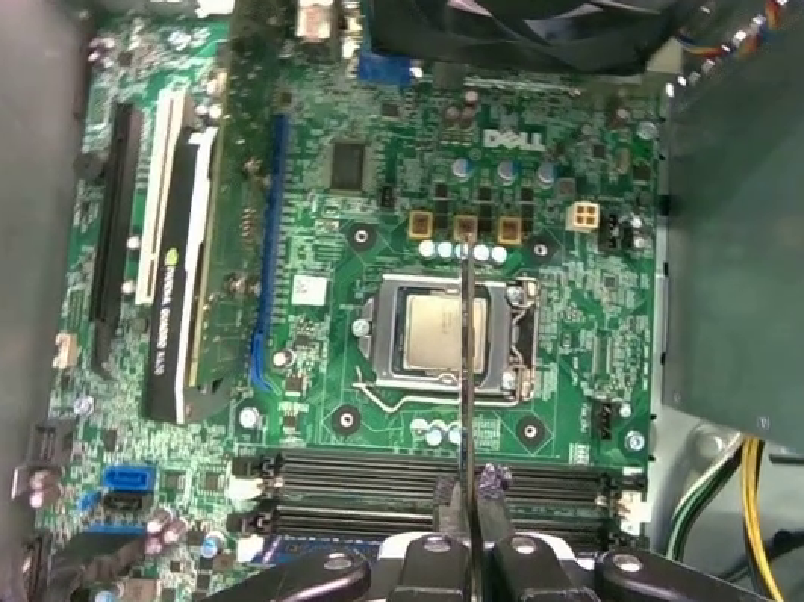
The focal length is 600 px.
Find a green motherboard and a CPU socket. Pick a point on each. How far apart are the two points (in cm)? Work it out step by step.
Green motherboard: at (286, 198), depth ≈ 25.0 cm
CPU socket: at (414, 344), depth ≈ 24.2 cm
Difference across the image ≈ 8.0 cm
Depth difference = 25.0 - 24.2 = 0.8 cm
Straight-line distance = √(difference across the image² + depth difference²) = √(8.0² + 0.8²) = 8.0 cm
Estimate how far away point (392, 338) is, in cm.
24.2
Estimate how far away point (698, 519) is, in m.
0.26
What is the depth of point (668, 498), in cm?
25.4
